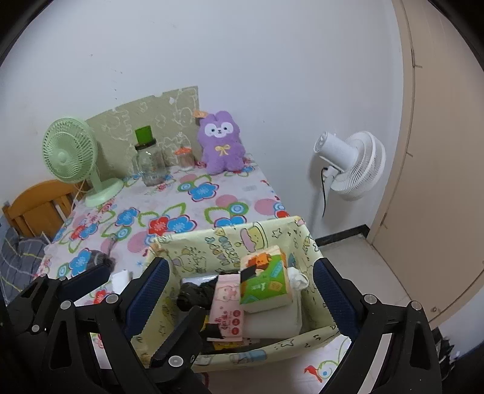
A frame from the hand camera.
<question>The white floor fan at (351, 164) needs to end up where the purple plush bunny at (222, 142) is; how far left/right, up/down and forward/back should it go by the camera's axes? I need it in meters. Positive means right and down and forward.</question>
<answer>[-0.458, -0.038, -0.038]</answer>
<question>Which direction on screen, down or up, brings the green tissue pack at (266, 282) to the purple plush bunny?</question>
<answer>up</answer>
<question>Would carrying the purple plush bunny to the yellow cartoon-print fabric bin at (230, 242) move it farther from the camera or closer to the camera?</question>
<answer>closer</answer>
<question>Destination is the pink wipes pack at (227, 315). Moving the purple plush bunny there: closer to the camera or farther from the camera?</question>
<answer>closer</answer>
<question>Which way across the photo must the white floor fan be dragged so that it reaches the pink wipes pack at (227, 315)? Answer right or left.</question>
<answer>left</answer>
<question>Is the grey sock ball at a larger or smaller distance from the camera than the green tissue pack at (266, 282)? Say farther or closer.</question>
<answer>farther</answer>
